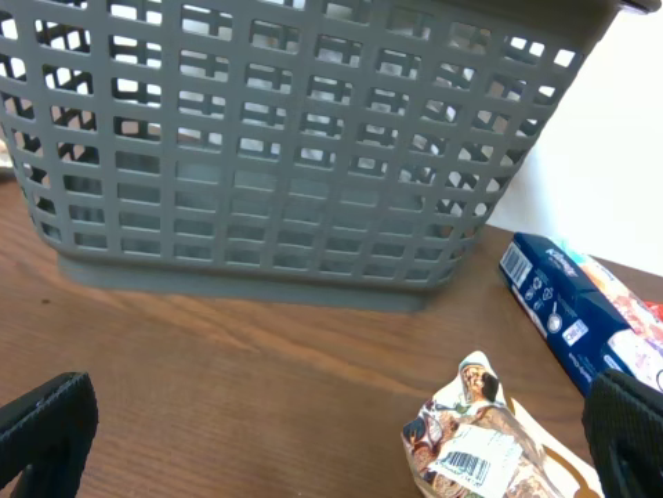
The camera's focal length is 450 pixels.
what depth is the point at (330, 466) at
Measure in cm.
27.0 cm
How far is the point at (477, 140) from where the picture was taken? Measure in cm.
29.0 cm
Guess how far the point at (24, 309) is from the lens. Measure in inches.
12.6 in
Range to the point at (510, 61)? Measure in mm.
256 mm
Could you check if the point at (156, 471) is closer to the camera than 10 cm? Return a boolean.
false
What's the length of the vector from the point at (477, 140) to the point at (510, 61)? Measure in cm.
5.2 cm
